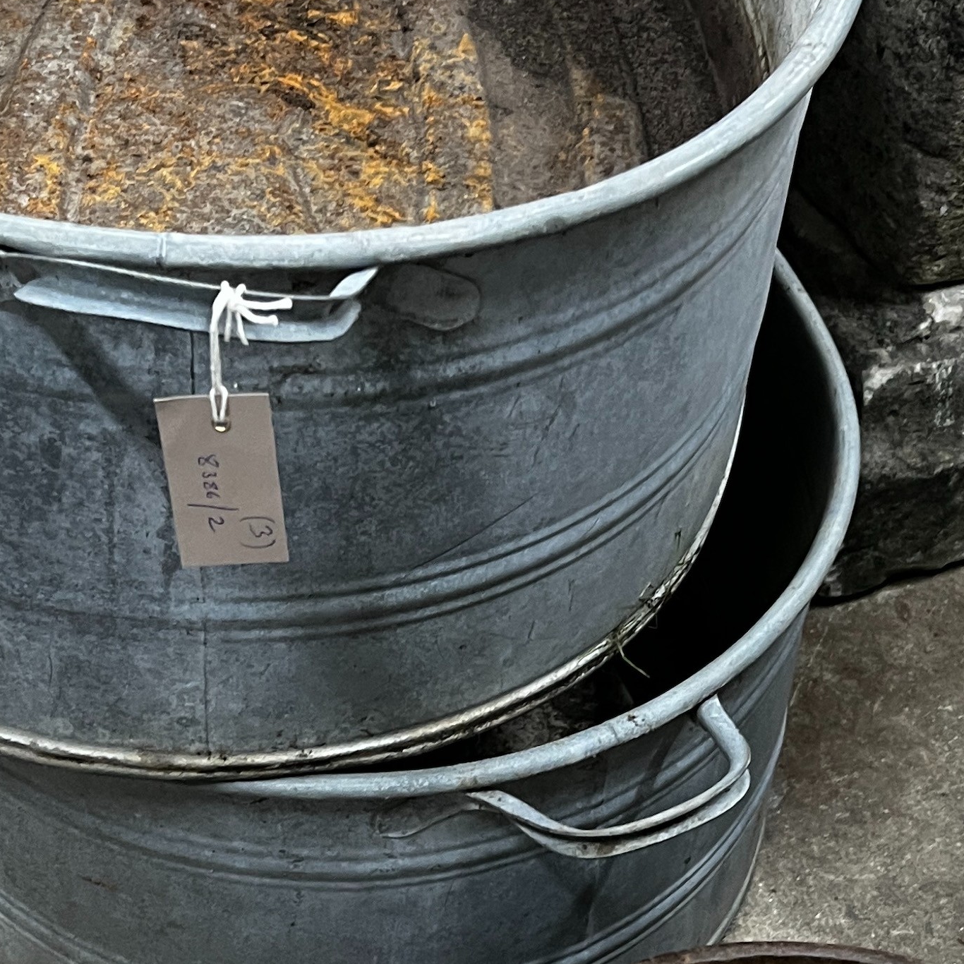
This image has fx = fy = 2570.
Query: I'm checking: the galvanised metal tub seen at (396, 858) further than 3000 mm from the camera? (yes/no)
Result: No
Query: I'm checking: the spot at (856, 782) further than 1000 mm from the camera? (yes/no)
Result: Yes
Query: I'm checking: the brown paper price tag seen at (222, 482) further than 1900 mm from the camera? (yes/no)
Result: No
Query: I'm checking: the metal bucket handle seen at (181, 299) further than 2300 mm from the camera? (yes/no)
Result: No
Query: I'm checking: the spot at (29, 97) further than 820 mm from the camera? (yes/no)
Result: Yes
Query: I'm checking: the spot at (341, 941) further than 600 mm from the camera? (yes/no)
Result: Yes
